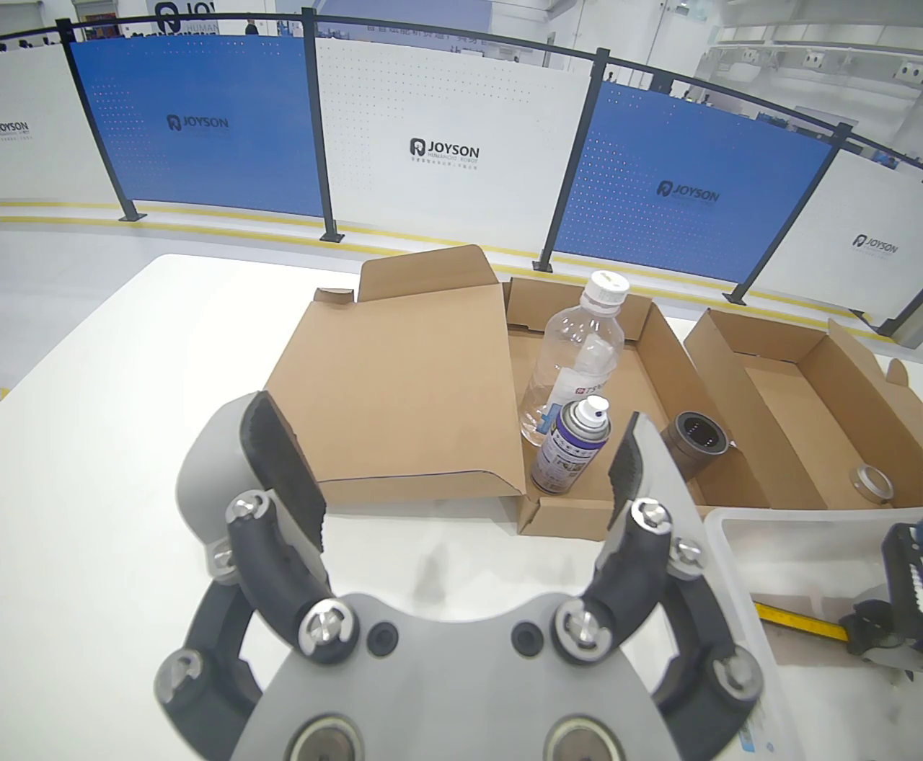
object width the small blue-labelled spray can (meters) ... 0.040
nearest to cam (the small blue-labelled spray can|the black cylindrical sleeve) ... small blue-labelled spray can
